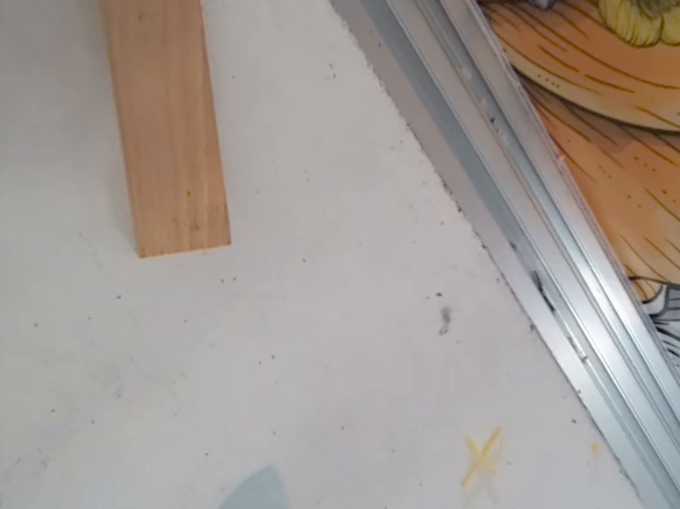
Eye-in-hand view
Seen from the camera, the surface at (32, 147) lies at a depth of 159 mm.
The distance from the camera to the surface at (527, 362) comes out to 221 mm.
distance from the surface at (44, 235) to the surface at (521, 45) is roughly 201 mm
